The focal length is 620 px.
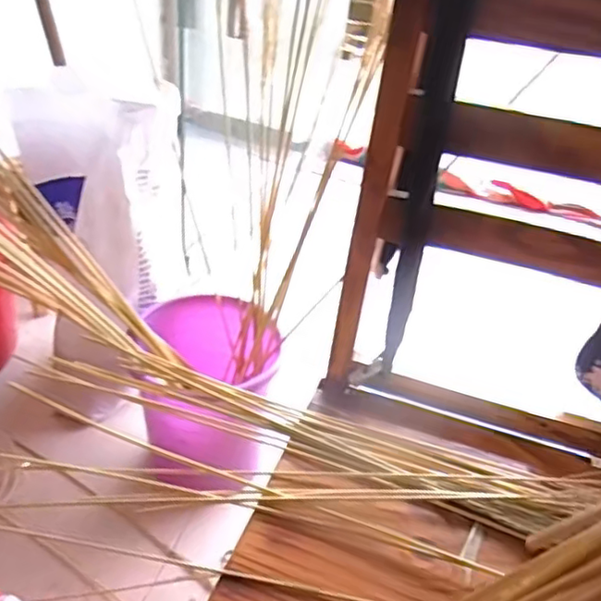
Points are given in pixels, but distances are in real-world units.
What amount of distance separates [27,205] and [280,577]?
692 mm

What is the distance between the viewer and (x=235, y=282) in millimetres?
1463

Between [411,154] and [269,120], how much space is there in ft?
1.650

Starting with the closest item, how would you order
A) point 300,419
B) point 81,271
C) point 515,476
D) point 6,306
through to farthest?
point 515,476 → point 300,419 → point 81,271 → point 6,306

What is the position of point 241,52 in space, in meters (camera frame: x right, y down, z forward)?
(-0.098, -0.416, 1.037)

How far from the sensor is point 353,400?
0.750 metres

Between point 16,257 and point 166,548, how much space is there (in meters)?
0.537

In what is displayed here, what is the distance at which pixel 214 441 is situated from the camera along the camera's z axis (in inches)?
40.09

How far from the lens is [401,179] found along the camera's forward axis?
1.968 feet

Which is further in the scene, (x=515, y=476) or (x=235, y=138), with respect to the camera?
(x=235, y=138)

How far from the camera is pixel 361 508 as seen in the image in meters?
0.609

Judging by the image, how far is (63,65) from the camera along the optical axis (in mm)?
1378

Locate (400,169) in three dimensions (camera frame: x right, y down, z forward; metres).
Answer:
(0.097, -0.126, 0.597)

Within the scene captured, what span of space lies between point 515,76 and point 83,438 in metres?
0.954

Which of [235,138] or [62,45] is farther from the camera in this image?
[62,45]

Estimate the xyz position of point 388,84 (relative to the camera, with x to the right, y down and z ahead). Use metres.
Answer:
(0.079, -0.194, 0.556)

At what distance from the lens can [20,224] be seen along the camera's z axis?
3.054ft

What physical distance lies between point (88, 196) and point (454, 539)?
77.5 centimetres

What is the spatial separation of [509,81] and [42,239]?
2.327ft

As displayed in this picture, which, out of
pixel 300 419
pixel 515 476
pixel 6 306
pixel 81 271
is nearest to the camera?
pixel 515 476

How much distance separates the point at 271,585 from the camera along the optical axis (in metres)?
0.539

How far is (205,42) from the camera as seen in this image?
136.3cm

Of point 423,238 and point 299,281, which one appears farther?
point 299,281
